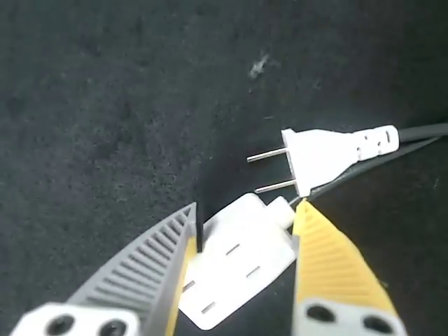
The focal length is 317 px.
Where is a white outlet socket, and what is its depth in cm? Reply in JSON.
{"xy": [235, 273], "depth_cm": 11.8}
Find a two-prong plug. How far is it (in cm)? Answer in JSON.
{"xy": [318, 157], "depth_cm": 11.1}
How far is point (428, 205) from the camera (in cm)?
12.7
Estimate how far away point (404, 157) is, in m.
0.122
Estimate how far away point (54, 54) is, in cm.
11.8
